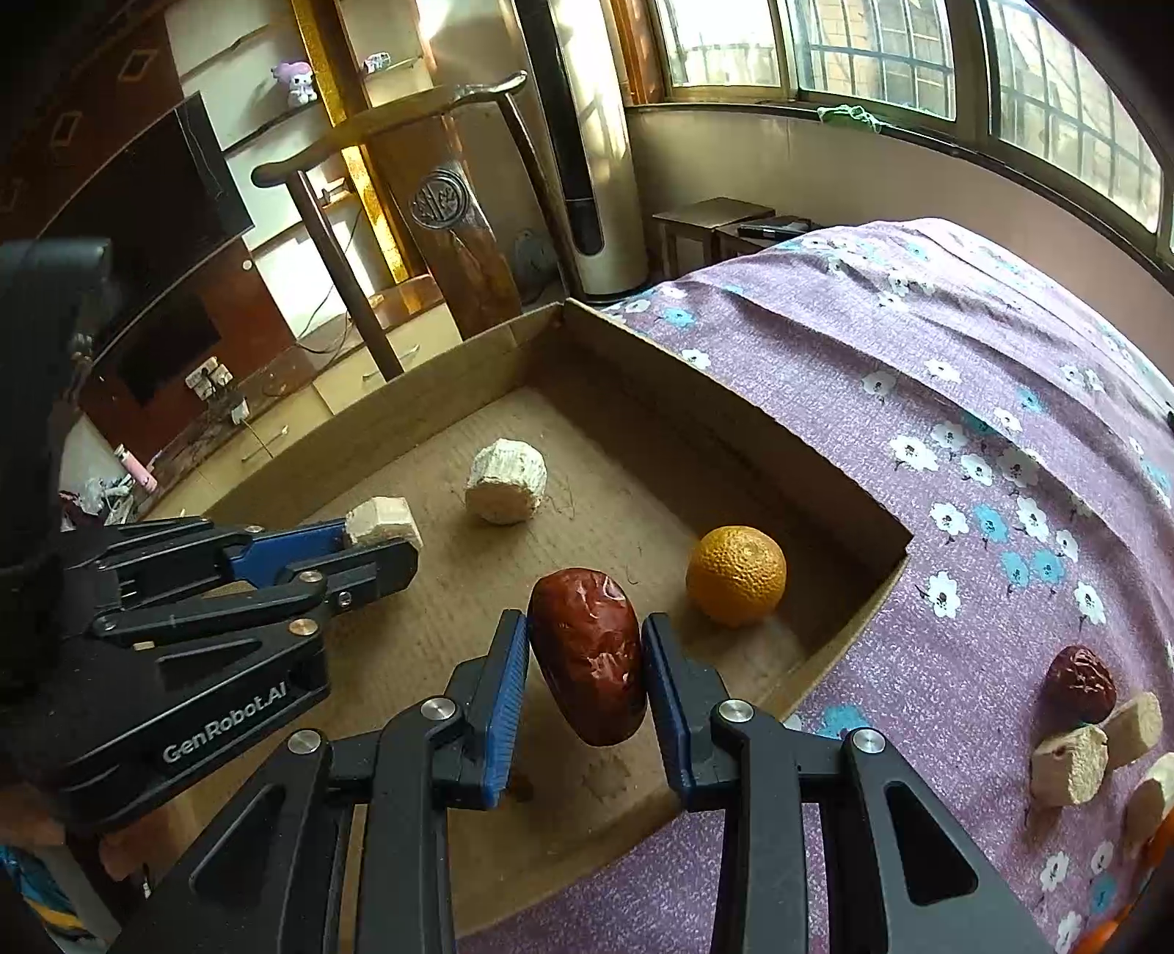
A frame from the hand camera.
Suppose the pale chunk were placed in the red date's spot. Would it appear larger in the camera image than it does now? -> yes
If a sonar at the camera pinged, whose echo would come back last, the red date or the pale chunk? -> the pale chunk
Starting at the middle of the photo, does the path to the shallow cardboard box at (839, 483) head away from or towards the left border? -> away from
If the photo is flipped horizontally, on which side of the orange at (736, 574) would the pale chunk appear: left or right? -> right
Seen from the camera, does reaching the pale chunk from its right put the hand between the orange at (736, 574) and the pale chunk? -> yes
